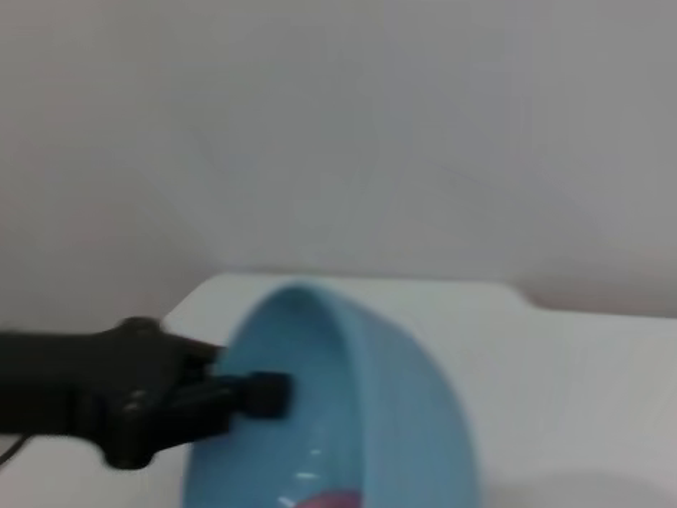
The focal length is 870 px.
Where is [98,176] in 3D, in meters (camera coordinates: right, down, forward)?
(-0.220, -0.071, 0.795)

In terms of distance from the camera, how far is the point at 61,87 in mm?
733

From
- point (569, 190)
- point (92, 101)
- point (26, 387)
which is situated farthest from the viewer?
point (92, 101)

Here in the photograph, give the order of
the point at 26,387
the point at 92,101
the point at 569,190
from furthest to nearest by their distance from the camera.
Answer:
the point at 92,101, the point at 569,190, the point at 26,387

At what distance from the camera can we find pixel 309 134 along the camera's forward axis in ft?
1.98

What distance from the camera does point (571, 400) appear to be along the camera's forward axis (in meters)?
0.48

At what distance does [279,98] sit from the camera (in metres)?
0.59

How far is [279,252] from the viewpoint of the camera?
2.374 ft

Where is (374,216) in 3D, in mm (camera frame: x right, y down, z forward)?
(26, -27, 625)

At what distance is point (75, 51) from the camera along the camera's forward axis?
2.254 feet

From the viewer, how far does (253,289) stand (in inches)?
29.80

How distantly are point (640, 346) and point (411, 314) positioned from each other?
0.18 m

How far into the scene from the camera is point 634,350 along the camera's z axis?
0.49 metres

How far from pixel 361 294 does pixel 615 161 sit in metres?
0.26

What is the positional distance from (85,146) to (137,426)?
0.46 m

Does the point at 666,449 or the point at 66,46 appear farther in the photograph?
the point at 66,46

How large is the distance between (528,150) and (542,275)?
100 millimetres

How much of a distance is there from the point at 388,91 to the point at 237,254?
10.78 inches

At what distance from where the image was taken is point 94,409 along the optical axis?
37.2cm

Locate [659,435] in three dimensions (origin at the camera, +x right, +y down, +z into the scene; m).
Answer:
(0.158, 0.089, 0.437)

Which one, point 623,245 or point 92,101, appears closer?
point 623,245

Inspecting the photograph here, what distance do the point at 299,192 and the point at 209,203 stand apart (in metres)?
0.11

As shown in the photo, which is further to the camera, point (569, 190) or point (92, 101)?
point (92, 101)
